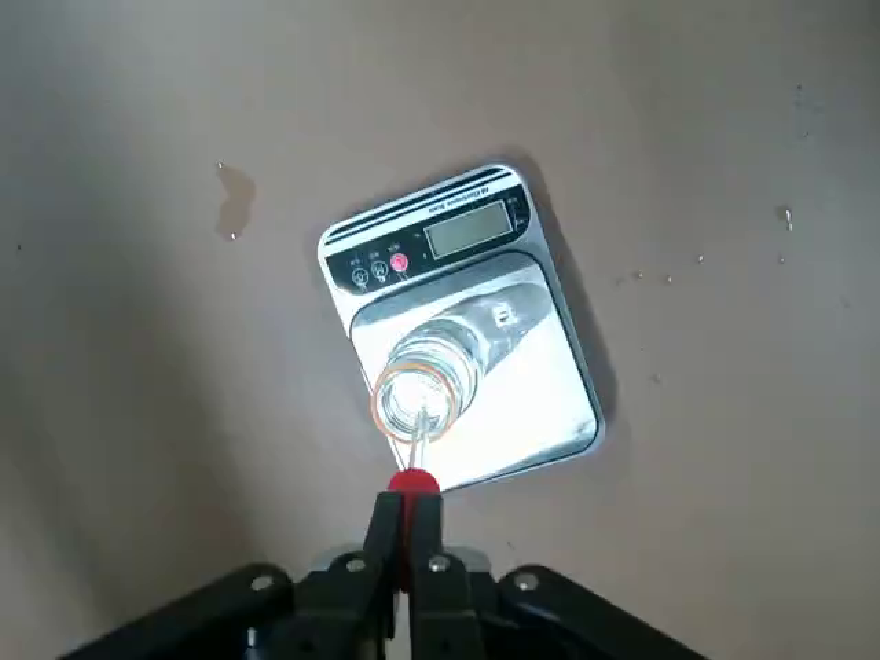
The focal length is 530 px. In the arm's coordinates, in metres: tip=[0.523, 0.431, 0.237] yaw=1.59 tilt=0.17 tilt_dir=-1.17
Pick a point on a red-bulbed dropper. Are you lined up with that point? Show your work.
Red-bulbed dropper: at (413, 481)
Going straight down, the gripper lands at: (460, 401)
Gap right in the picture ≈ -0.001 m
Gap up in the picture ≈ 0.008 m (measured in the arm's xy plane; from this camera angle, the point appears below the landing spot)
Picture right, in the arm's axes = (cos(yaw), sin(yaw)) = (cos(1.59), sin(1.59)) = (-0.019, 1.000)
Picture up, in the arm's axes = (-sin(yaw), cos(yaw)) = (-1.000, -0.019)
Move = gap right × picture right + gap up × picture up = -0.001 × (-0.019, 1.000) + 0.008 × (-1.000, -0.019) = (-0.008, -0.001) m
Goal = tip + move = (0.523, 0.431) + (-0.008, -0.001) = (0.515, 0.430) m
Distance to move = √((-0.008)² + (-0.001)²) = 0.008 m
Lined up (within 0.02 m)? 0.008 < 0.02, so yes
